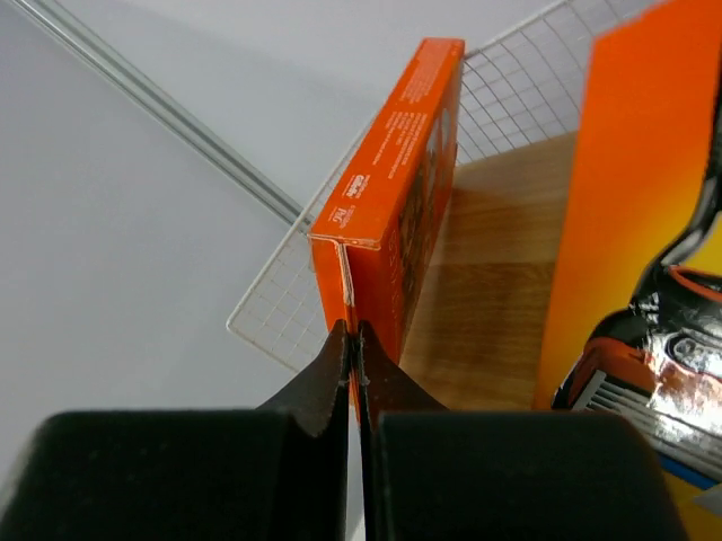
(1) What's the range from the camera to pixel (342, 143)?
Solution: Pixel (342, 143) is at a depth of 538 millimeters.
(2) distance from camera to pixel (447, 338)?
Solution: From where the picture was taken, pixel (447, 338) is about 213 millimeters away.
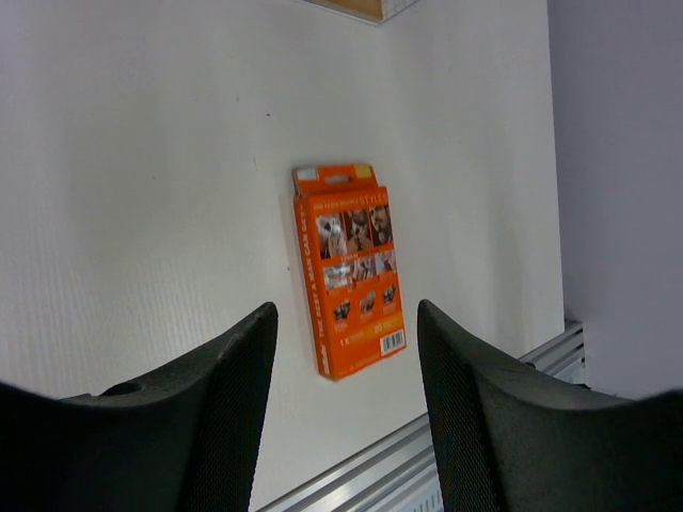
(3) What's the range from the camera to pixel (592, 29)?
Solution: Pixel (592, 29) is at a depth of 708 millimeters.
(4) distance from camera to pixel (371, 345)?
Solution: From where the picture was taken, pixel (371, 345) is about 416 millimeters away.
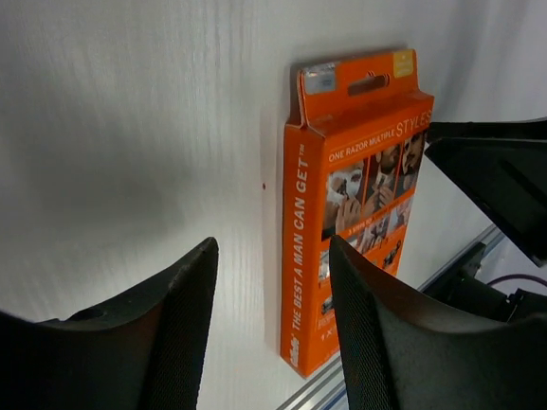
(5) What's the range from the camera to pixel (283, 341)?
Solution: Pixel (283, 341) is at a depth of 250 millimeters.
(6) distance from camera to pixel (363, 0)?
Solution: From where the picture was taken, pixel (363, 0) is about 177 millimeters away.
